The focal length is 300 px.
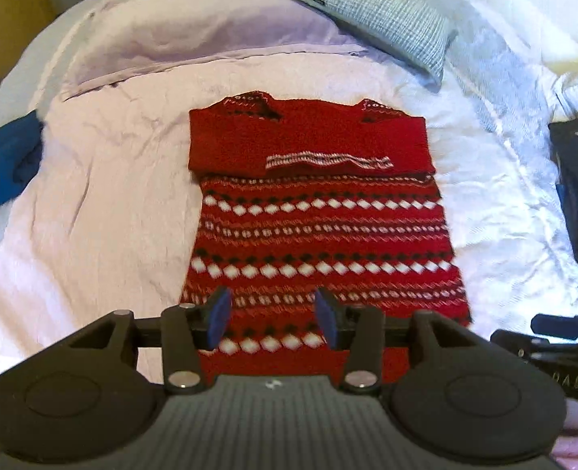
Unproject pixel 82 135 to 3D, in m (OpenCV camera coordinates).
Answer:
(-0.413, -0.196, 0.484)

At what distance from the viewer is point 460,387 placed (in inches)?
2.12

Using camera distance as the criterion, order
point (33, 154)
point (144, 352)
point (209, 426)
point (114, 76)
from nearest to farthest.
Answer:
1. point (209, 426)
2. point (144, 352)
3. point (33, 154)
4. point (114, 76)

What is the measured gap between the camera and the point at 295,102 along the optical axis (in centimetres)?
52.9

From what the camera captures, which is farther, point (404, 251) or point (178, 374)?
point (404, 251)

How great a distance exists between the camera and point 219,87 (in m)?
0.553

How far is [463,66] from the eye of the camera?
2.200 ft

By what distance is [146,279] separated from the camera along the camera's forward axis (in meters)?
0.365

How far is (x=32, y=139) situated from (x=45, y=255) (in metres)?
0.284

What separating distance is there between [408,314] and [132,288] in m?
0.361

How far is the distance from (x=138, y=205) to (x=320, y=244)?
0.276m

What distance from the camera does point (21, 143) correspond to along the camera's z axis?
16.25 inches

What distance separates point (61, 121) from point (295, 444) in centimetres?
72.8

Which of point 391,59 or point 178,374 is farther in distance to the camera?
point 391,59

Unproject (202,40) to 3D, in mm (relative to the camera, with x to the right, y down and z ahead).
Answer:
(-191, -437, 564)

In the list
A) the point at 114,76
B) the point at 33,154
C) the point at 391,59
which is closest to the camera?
the point at 33,154

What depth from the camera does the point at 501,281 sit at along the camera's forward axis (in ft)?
1.296

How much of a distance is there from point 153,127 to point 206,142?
0.410 ft

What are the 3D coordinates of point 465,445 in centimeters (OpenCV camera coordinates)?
(3.3, 3.8, 3.8)

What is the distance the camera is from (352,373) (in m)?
0.065

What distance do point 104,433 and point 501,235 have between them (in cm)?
57.1

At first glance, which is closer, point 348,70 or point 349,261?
point 349,261

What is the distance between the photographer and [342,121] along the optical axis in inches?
20.46
